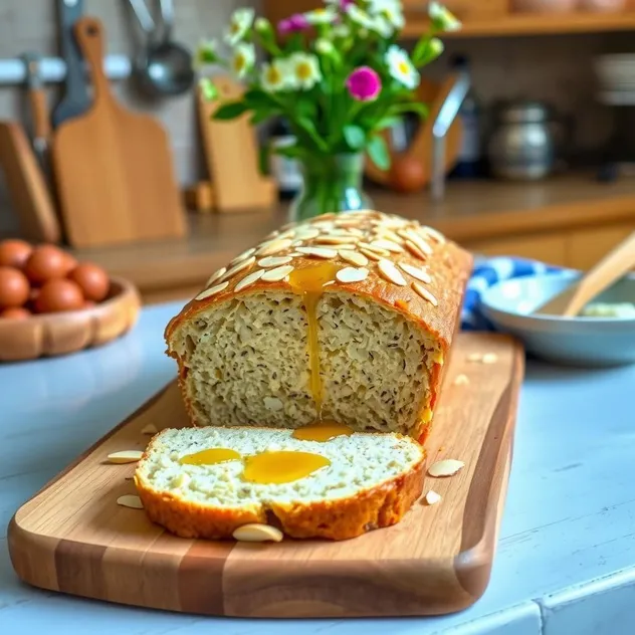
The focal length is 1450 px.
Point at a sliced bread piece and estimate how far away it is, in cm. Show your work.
Location: (291, 505)
Edge pixels: (135, 481), (422, 481)
Apparent size = 422 - 135 = 287 px
True size ≈ 11.2 cm
Distance = focal length · true size / apparent size = 1450 · 11.2 / 287 = 56.6 cm
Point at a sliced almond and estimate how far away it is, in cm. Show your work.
Location: (257, 534)
Edge pixels: (232, 534), (283, 535)
Apparent size = √((283 - 232)² + (535 - 534)²) = 51 px
True size ≈ 1.9 cm
Distance = focal length · true size / apparent size = 1450 · 1.9 / 51 = 54.0 cm
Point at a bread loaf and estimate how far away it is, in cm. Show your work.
Location: (325, 329)
Edge pixels: (180, 371), (463, 286)
Apparent size = √((463 - 180)² + (371 - 286)²) = 295 px
True size ≈ 13.4 cm
Distance = focal length · true size / apparent size = 1450 · 13.4 / 295 = 65.9 cm
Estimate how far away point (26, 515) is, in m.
0.57
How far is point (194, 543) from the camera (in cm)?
55.1
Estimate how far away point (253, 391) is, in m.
0.66
